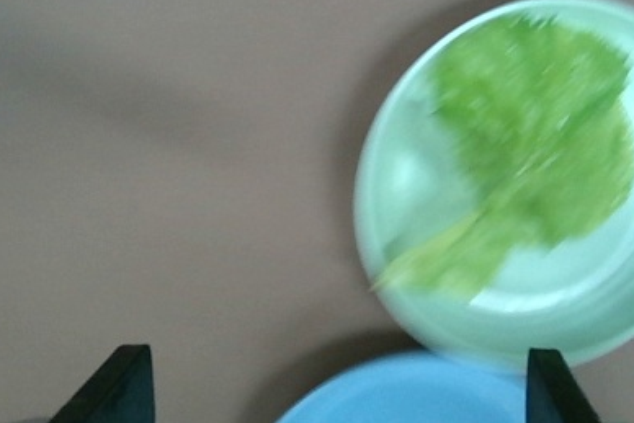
After flipping this image so left swaps with right, is the mint green plate near (x=582, y=296) on the left or right?
1) left
2) right
1
If x were measured rightward from the left edge, which of the lettuce and the image centre would have the higher x, the object or the centre?
1) the centre
2) the object
2
If a hook dragged the mint green plate near (x=582, y=296) horizontally until it lined up with the picture's centre, would it move right or left?
1) right
2) left
2
Suppose a half-photo thumbnail must include the lettuce. Which half, left or right, should it show?
1) right
2) left
1
